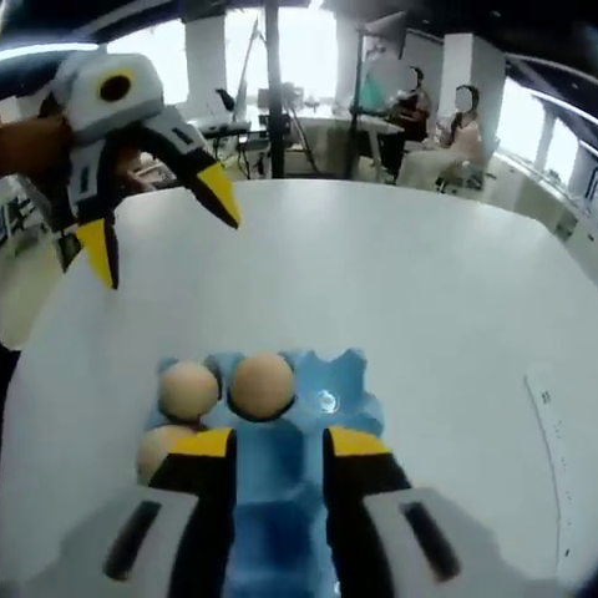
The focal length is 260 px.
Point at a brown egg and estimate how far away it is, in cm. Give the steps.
Position in the image: (264, 376)
Edge pixels: (262, 354), (262, 419)
Apparent size = 419 - 354 = 65 px
True size ≈ 3.7 cm
Distance = focal length × true size / apparent size = 260 × 3.7 / 65 = 14.8 cm
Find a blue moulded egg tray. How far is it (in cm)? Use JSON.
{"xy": [269, 472], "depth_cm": 12.5}
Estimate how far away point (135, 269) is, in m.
0.28
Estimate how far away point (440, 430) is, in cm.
15.5
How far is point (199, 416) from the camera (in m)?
0.13
